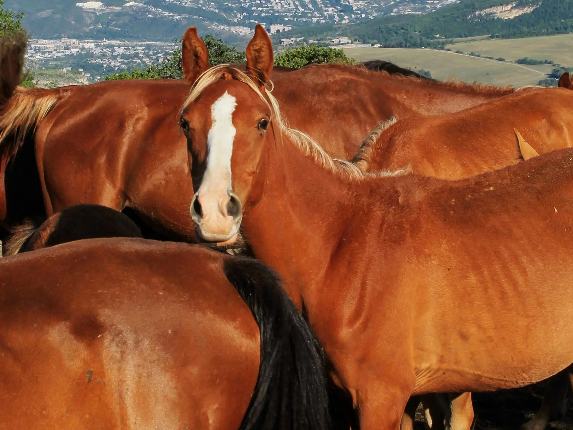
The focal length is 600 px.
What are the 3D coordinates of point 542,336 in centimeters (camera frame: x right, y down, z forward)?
(123, 58, 290)

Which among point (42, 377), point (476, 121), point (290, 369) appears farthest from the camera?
point (476, 121)

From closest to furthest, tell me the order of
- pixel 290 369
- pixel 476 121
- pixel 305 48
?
pixel 290 369
pixel 476 121
pixel 305 48

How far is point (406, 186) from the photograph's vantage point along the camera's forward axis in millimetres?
3068

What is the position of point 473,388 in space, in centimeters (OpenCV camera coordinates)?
(93, 86, 300)

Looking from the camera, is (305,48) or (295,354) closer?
(295,354)

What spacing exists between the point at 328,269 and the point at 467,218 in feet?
2.39

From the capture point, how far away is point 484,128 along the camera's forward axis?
4488 mm

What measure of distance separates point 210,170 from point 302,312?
838 mm

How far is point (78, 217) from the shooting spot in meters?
3.40

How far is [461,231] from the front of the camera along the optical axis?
2.93 m

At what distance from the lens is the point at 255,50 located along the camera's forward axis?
299 centimetres

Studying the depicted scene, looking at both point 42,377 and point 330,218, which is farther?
point 330,218

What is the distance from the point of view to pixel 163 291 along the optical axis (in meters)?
2.05

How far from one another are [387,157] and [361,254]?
156cm

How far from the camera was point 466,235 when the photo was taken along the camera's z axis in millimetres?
2924

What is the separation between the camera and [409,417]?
3887 mm

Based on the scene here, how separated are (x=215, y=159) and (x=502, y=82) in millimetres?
61826

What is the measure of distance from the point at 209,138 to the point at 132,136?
2474 mm

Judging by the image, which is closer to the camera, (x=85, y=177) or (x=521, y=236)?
(x=521, y=236)

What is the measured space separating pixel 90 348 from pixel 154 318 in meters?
0.22

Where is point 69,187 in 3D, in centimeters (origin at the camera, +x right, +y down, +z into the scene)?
(-177, -22, 493)

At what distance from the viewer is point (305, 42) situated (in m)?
69.1
